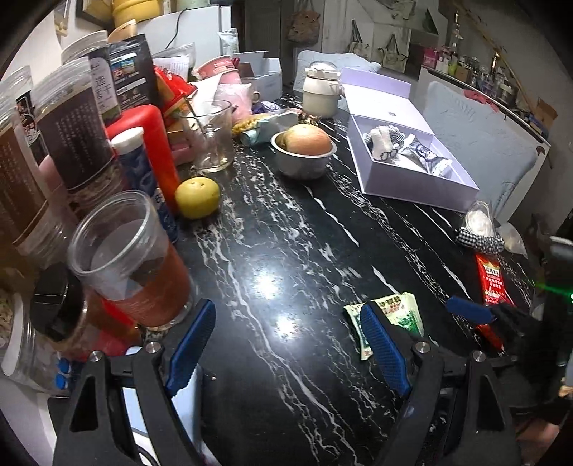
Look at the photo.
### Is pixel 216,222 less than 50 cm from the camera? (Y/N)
Y

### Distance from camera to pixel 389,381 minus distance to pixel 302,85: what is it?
-69.6 cm

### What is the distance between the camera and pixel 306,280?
22.5 cm

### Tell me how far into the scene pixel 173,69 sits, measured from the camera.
35.3 cm

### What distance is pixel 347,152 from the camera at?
40.4 cm

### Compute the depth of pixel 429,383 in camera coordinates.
5.0 cm

